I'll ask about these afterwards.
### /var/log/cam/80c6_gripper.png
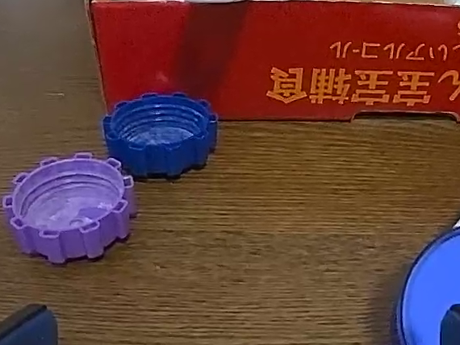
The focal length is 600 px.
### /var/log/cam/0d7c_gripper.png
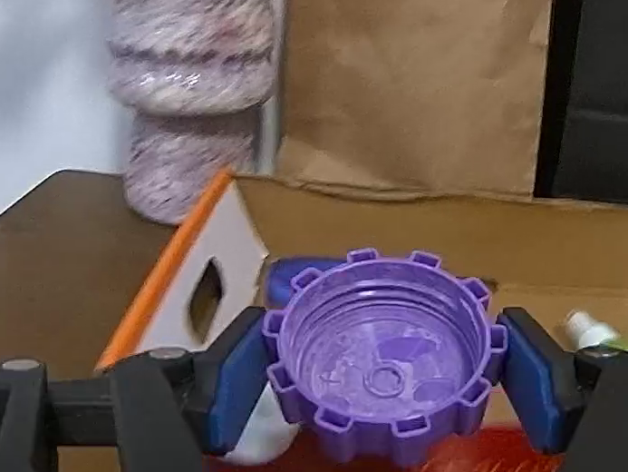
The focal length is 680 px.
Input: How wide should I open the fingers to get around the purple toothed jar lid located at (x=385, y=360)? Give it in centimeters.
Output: about 5cm
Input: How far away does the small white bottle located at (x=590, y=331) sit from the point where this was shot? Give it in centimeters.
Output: about 37cm
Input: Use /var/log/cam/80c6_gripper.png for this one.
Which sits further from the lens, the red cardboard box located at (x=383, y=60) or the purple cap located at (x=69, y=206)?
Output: the red cardboard box
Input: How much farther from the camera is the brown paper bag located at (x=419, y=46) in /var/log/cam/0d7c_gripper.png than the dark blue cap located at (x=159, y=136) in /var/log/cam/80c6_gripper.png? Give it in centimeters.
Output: 22cm
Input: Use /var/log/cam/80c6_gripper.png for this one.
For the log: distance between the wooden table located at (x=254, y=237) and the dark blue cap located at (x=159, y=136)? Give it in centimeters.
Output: about 7cm
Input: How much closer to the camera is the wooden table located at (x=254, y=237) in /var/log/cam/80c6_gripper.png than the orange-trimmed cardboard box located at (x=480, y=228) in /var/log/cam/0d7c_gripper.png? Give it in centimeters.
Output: 21cm
